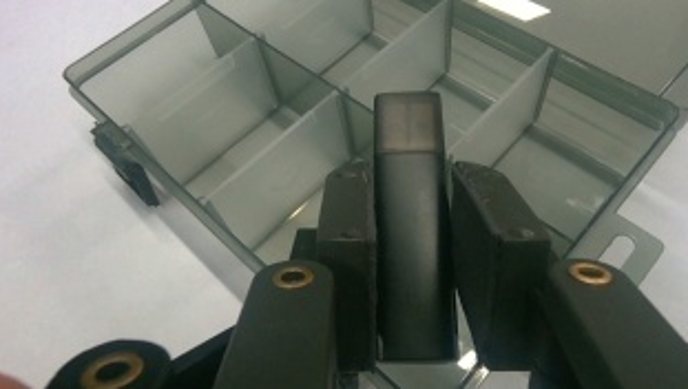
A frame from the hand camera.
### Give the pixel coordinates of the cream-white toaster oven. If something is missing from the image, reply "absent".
absent

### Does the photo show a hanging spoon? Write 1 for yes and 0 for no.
0

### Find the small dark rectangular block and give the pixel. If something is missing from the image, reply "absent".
(412,149)

